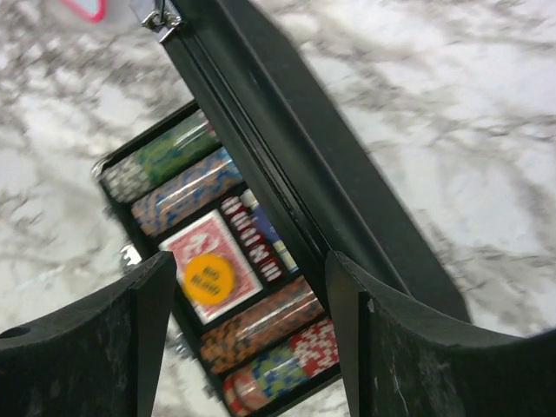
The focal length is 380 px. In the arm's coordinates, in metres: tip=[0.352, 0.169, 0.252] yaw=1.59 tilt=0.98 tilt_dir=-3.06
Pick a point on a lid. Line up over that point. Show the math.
Lid: at (328, 200)
Going straight down, the gripper lands at: (283, 254)
Error right in the image ≈ 0.033 m
Error up in the image ≈ 0.026 m
Image right, in the arm's axes = (cos(yaw), sin(yaw)) = (cos(1.59), sin(1.59)) = (-0.019, 1.000)
Image up, in the arm's axes = (-sin(yaw), cos(yaw)) = (-1.000, -0.019)
Move = error right * image right + error up * image up = 0.033 * (-0.019, 1.000) + 0.026 * (-1.000, -0.019) = (-0.027, 0.033) m
Goal = tip + move = (0.352, 0.169) + (-0.027, 0.033) = (0.325, 0.202) m
Length of the move = sqrt((-0.027)^2 + 0.033^2) = 0.043 m
Lined up before moving (within 0.02 m)? 0.043 >= 0.02, so no
